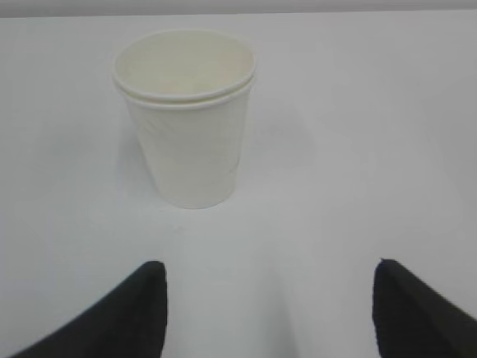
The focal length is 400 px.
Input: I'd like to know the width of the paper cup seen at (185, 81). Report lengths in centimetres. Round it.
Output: 6 cm.
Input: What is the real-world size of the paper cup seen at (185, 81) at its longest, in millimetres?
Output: 96 mm.
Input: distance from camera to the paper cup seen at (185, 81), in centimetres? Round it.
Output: 24 cm.
